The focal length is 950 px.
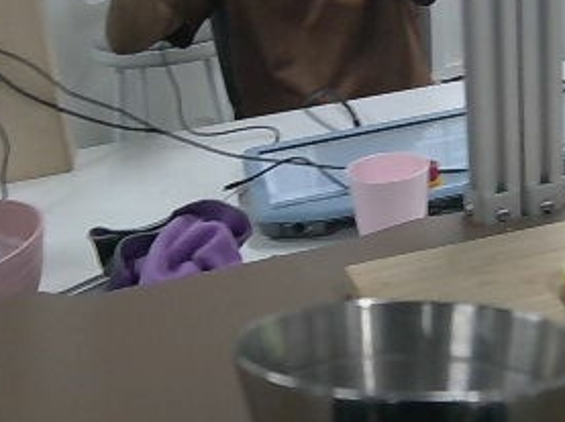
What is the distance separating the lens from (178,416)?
1.662 ft

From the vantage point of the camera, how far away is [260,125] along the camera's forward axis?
131.5 centimetres

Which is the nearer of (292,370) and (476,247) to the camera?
(292,370)

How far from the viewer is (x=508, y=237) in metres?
0.608

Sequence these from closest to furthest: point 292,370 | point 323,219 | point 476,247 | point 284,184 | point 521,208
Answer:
1. point 292,370
2. point 476,247
3. point 521,208
4. point 323,219
5. point 284,184

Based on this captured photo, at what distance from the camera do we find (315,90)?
165.0 centimetres

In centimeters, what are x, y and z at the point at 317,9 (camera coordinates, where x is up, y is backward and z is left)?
(34.1, -159.3, -5.9)

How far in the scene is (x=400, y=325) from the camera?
182 millimetres

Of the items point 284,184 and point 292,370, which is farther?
point 284,184

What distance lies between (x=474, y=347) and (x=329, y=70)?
147.9 cm

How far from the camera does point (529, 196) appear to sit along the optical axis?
651mm

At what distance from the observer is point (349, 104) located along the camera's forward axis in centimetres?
133.1

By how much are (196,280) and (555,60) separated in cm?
28.4

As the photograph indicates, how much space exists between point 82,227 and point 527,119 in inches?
22.19

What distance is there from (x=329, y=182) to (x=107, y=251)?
267 millimetres

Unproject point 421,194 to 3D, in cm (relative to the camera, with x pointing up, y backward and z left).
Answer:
(1.5, -85.2, -12.5)

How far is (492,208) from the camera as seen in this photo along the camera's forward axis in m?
0.651

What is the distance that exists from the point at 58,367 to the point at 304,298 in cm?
15.6

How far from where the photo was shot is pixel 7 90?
1179mm

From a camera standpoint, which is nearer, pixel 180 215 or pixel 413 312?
pixel 413 312

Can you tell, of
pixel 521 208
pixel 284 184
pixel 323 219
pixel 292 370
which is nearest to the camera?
pixel 292 370

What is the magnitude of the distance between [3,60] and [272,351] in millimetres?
1072

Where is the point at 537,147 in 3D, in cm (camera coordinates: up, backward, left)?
(4.3, -64.0, -17.4)
